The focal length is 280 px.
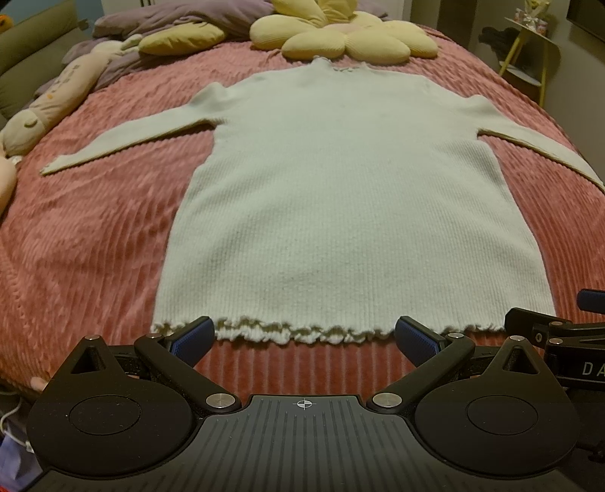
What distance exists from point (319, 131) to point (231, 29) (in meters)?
0.708

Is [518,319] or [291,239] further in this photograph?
[291,239]

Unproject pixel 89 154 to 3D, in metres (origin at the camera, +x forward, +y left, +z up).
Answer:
(0.395, 0.399, 0.178)

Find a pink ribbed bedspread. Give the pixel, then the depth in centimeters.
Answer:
[95, 234], 28.0 centimeters

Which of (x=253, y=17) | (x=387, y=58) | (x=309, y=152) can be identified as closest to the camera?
(x=309, y=152)

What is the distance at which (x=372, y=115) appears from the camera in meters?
0.393

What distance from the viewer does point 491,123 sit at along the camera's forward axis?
1.282 feet

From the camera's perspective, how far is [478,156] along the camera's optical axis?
0.310m

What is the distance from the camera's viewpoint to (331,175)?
1.011 feet

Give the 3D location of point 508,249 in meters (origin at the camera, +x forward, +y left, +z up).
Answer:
(0.246, -0.220, 0.001)

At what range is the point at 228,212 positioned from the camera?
277 millimetres

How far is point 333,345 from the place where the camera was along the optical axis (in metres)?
0.219

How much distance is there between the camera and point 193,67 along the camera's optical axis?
0.612 meters

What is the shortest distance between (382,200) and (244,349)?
0.648 ft

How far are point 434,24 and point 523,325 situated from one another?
439.8cm

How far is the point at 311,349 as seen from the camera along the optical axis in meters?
0.217

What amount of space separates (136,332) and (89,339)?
0.173 m

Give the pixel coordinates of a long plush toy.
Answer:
(52, 102)
